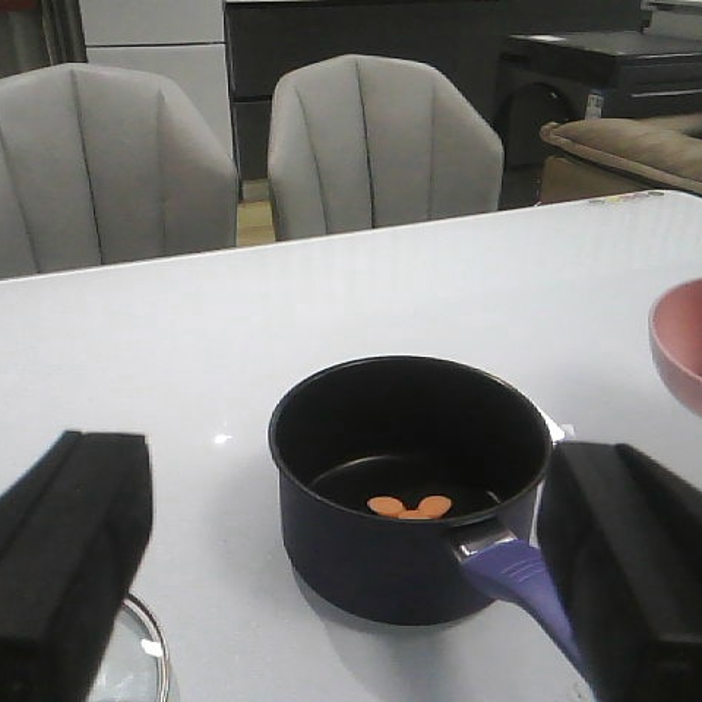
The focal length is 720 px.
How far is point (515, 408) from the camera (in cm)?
46.0
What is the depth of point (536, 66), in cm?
229.5
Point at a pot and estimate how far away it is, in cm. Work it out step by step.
Position in the image: (410, 430)
Edge pixels: (405, 357), (431, 624)
Span in pixels = √((431 - 405)² + (624 - 357)²) = 268 px
Actual span ≈ 17.6 cm
Distance from the camera = focal length × actual span / span in pixels = 720 × 17.6 / 268 = 47.3 cm
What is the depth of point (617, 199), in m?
1.111
